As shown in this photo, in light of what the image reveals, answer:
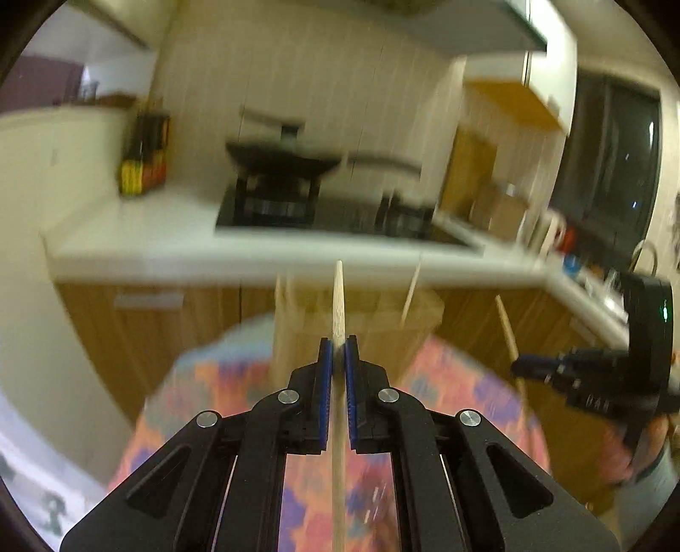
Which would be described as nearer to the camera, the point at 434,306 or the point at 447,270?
the point at 434,306

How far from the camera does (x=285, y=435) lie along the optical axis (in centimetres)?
6.4

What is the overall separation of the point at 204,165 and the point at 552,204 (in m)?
1.876

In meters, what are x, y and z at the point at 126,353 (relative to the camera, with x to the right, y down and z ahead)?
(-0.457, 0.155, 0.404)

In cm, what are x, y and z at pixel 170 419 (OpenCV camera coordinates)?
(-19.6, 16.0, 22.5)

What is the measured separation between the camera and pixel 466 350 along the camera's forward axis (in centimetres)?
85.1

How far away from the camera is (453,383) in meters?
0.387

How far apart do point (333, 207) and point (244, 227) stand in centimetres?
33.7

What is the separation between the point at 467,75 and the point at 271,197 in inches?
43.05

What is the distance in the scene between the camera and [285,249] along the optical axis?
0.425 m

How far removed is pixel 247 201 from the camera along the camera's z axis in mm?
602

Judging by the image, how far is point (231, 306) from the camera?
1.442ft

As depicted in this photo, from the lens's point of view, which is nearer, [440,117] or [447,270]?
[447,270]

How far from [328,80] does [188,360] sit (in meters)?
0.963

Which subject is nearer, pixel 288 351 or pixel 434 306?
pixel 288 351

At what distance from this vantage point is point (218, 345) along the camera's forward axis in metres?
0.347

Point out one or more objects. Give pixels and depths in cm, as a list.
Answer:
- wooden chopstick [339, 297]: 14.7 cm
- black stove [281, 187]: 64.0 cm
- beige slotted basket [357, 327]: 24.7 cm
- white counter [255, 250]: 40.1 cm

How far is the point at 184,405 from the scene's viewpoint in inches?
9.75
